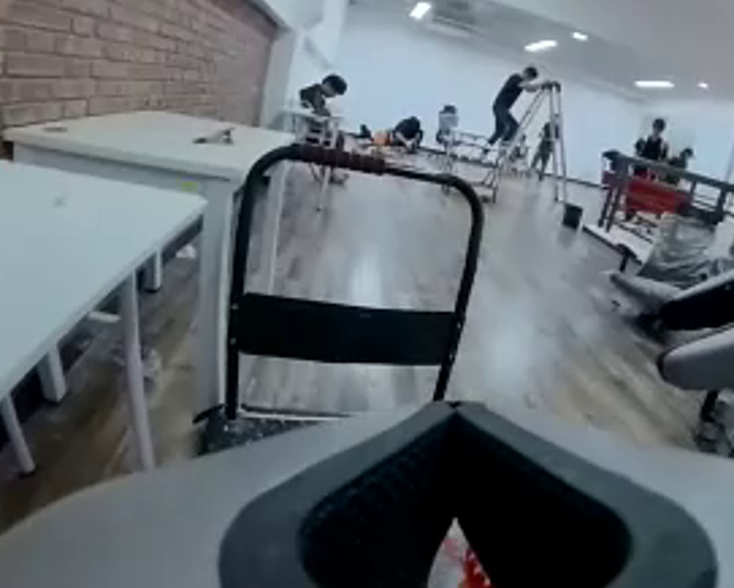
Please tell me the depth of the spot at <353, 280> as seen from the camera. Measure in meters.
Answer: 2.254
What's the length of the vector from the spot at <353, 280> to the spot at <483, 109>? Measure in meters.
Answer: 3.905
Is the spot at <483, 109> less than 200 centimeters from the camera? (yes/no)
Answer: no
